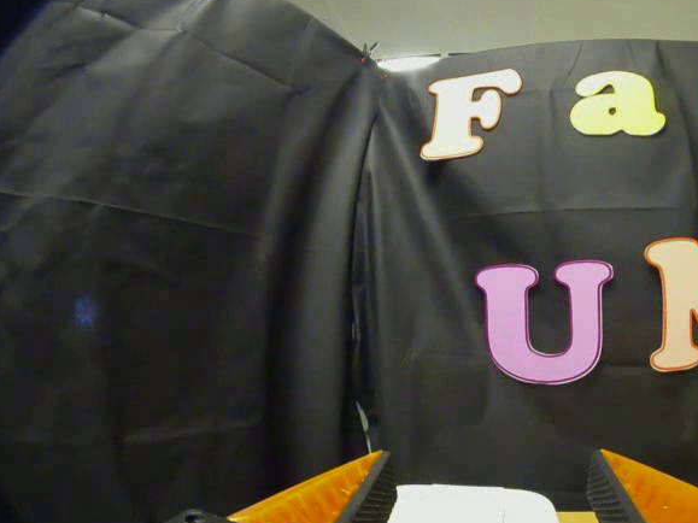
Between the spot at (393, 174) and the spot at (288, 280), the one that comes first in depth is the spot at (288, 280).
As the crow flies, the spot at (285, 319) to the spot at (556, 95) is 932 millimeters.
A string stretched from the spot at (393, 174) to the spot at (306, 303) would measure 470 millimeters.
In camera coordinates, the spot at (477, 256) has a depth of 847 millimeters.
The vector from the spot at (477, 256) to the spot at (288, 280) has a length of 440 millimeters.
In camera coordinates, the spot at (306, 303) has a depth of 898 millimeters.
From the lens, the spot at (556, 95) is about 833 millimeters away.
